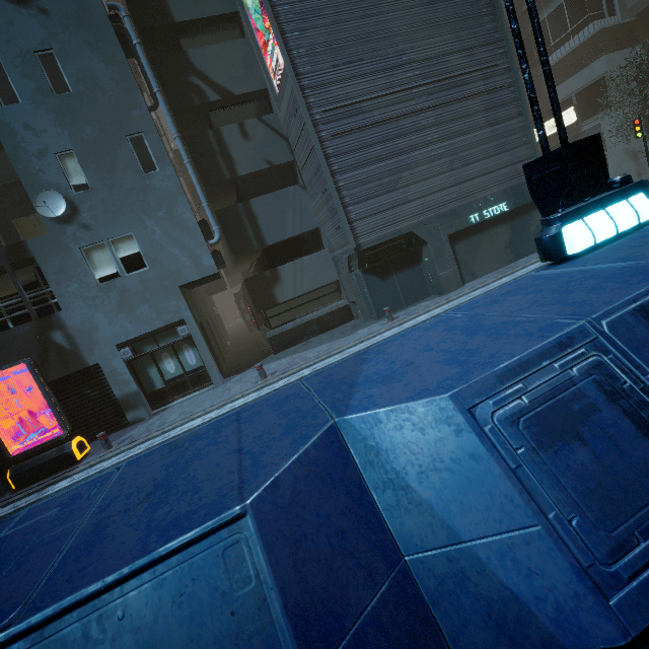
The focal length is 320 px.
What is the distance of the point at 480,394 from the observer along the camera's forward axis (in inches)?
57.5

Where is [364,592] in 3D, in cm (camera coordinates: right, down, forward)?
(15, 101, 122)

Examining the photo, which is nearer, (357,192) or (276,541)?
(276,541)

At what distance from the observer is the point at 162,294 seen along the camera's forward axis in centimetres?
1162

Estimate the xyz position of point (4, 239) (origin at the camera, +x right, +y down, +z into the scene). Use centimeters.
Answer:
(-1348, -357, 1367)

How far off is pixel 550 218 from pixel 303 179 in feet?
41.4

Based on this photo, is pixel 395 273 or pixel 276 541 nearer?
pixel 276 541

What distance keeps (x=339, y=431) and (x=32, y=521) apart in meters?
1.82

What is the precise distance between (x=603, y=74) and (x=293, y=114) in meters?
29.2

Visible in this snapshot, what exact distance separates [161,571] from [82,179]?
13465 mm

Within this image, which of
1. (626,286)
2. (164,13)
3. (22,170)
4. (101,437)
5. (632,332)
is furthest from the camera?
(164,13)

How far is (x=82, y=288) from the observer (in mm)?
10961

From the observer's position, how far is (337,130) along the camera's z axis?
11.4 meters

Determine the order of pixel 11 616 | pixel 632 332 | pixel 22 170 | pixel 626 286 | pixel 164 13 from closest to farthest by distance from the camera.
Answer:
1. pixel 11 616
2. pixel 632 332
3. pixel 626 286
4. pixel 22 170
5. pixel 164 13

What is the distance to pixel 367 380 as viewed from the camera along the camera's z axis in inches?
77.7

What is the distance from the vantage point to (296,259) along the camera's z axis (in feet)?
48.3

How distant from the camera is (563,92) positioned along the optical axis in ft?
93.5

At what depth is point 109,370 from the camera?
11320 mm

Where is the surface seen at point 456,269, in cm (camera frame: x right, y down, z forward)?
(532, -222, 1305)

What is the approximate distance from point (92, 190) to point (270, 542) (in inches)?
526

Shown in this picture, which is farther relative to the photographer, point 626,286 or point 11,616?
point 626,286

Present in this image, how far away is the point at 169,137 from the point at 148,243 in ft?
159

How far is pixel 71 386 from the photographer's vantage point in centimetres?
1113
